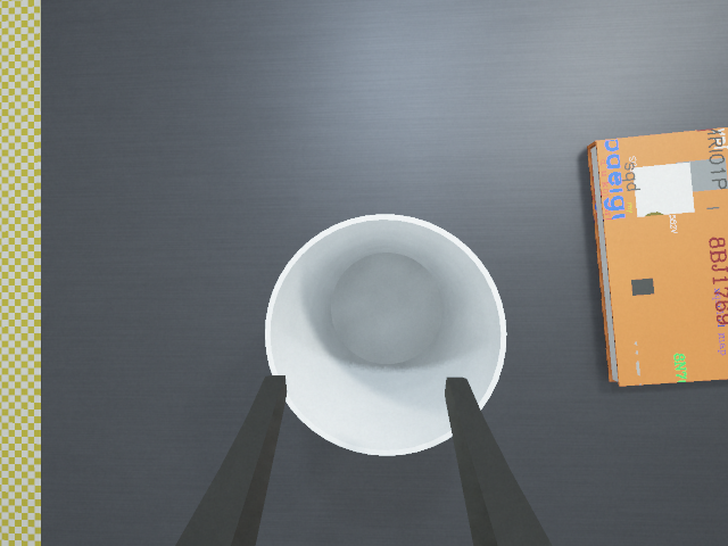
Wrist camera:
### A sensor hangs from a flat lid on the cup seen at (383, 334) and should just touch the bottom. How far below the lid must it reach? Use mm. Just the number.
138

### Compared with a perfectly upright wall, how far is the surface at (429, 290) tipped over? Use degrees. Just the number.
90

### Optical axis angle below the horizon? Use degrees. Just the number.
86

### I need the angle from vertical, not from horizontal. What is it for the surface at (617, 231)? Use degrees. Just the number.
90

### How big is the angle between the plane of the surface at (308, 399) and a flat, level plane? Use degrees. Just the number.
90

